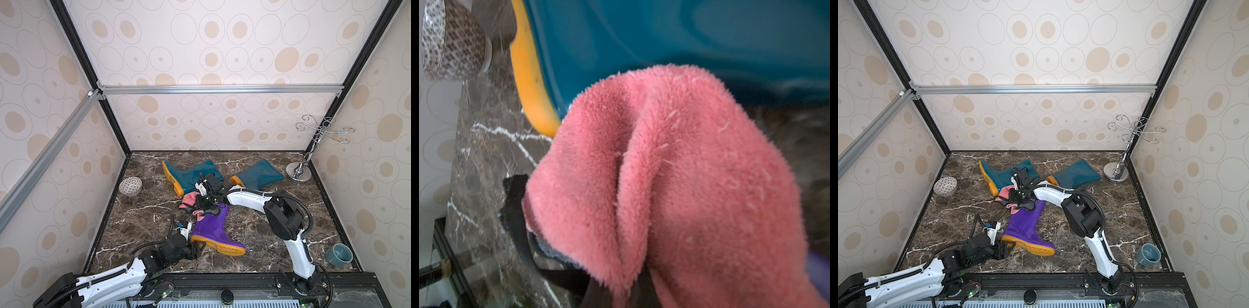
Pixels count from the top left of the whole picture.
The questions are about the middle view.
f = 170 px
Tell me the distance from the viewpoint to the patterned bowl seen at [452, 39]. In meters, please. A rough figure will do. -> Roughly 0.21 m.
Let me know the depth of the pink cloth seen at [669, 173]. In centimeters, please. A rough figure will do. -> Roughly 8 cm.
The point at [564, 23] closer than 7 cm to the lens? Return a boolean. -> False
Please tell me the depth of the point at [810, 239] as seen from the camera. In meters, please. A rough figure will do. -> Roughly 0.09 m.
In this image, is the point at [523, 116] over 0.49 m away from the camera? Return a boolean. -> False
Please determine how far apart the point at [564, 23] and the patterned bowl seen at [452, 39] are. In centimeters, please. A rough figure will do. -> Roughly 21 cm.
